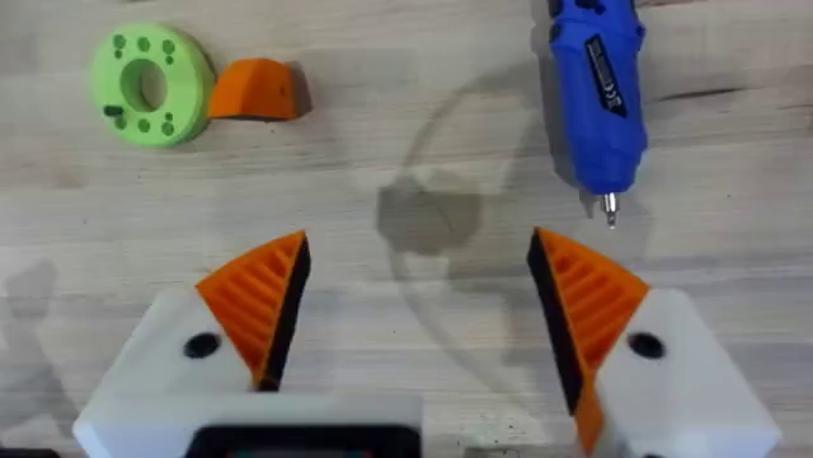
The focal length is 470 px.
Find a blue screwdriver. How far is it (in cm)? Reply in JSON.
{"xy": [597, 29], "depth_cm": 27.2}
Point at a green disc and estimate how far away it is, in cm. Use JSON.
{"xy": [142, 46], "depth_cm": 33.7}
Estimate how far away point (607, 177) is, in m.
0.287
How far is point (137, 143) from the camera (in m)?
0.348
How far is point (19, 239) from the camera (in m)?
0.402
